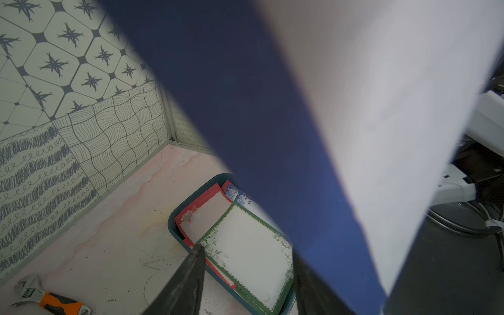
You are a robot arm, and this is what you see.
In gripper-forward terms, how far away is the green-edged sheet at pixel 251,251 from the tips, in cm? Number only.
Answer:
24.6
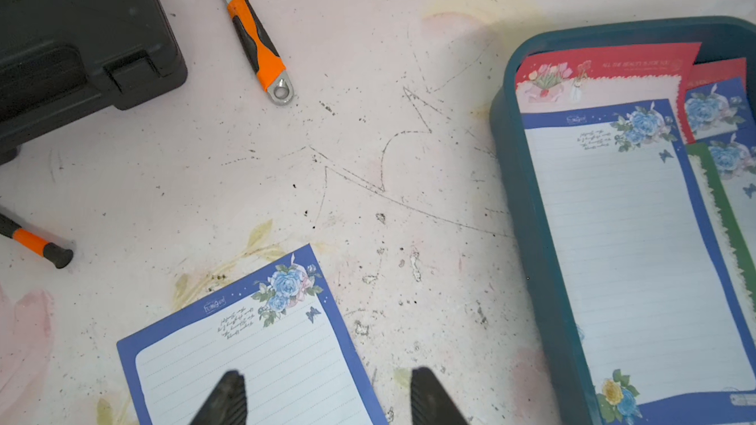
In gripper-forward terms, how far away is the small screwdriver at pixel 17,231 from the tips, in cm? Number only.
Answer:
19.8
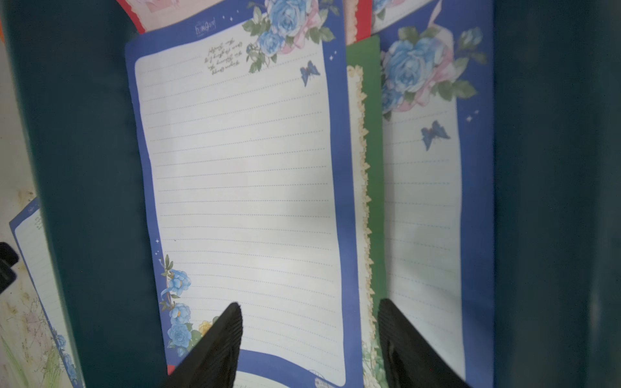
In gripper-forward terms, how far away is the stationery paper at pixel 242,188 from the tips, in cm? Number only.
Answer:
7.1
